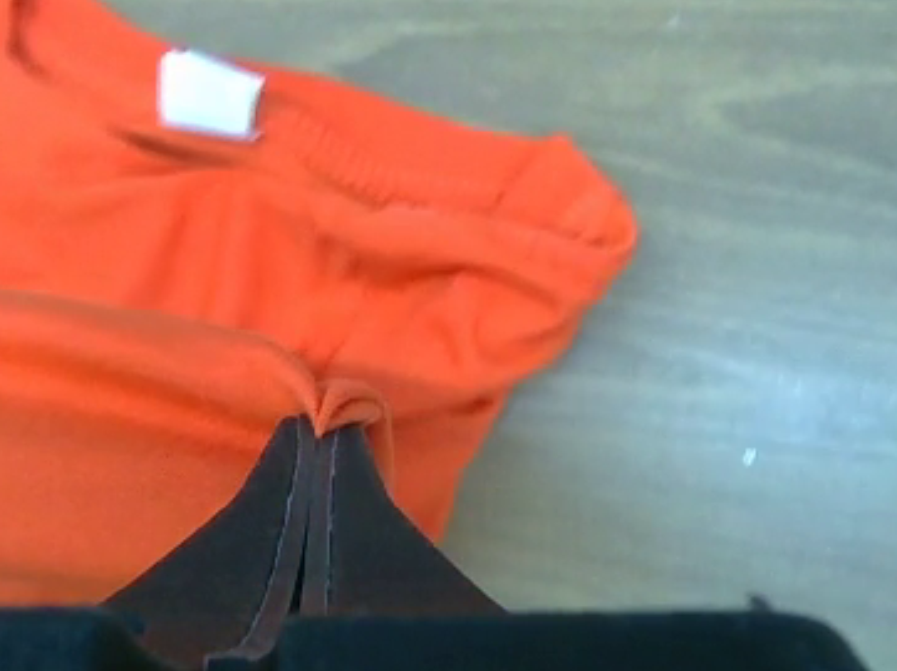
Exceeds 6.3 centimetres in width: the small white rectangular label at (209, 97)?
Nope
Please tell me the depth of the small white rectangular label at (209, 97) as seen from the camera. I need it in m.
0.271 metres
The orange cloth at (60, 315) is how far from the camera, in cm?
18.0 centimetres
